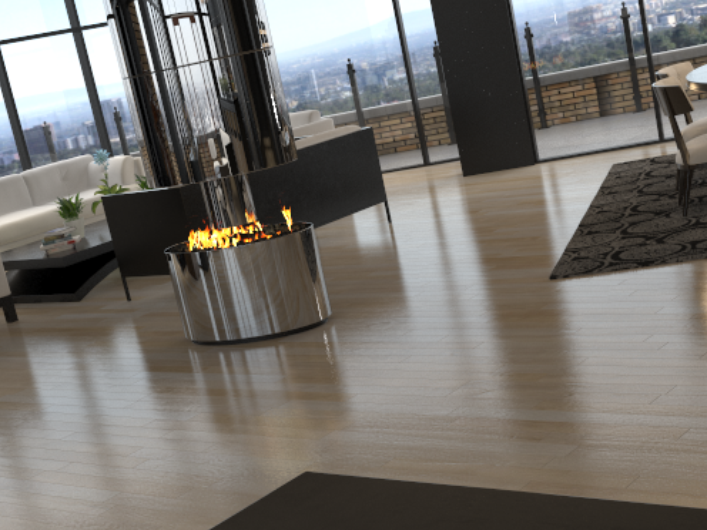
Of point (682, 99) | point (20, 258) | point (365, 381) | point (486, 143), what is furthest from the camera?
point (486, 143)

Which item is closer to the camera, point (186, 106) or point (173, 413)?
point (173, 413)

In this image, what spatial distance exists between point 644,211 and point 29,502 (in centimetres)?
455

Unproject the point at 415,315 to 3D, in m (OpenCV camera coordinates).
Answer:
(0.32, 0.27, 6.55)

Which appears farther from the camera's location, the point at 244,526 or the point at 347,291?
the point at 347,291

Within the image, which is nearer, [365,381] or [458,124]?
[365,381]

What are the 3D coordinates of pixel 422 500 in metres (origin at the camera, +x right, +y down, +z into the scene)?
(0.06, 0.22, 1.16)

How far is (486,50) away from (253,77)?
499 centimetres

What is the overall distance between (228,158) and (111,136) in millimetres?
6566

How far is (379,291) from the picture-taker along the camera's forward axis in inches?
288

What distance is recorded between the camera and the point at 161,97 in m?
6.53

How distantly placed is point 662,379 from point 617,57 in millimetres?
6627

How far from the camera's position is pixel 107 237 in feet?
31.6

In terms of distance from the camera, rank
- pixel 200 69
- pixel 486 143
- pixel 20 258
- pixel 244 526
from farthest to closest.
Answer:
pixel 486 143 → pixel 20 258 → pixel 200 69 → pixel 244 526

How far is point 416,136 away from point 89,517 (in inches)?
342

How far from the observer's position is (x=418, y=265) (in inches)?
308

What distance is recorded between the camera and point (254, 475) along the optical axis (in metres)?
4.60

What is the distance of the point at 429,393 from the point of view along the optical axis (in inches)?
203

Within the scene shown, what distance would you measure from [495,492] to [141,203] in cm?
740

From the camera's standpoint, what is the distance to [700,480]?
3726mm

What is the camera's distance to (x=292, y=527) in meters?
1.16

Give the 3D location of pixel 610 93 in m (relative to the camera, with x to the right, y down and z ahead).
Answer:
(2.22, -1.47, 10.95)

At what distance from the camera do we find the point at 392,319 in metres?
6.56
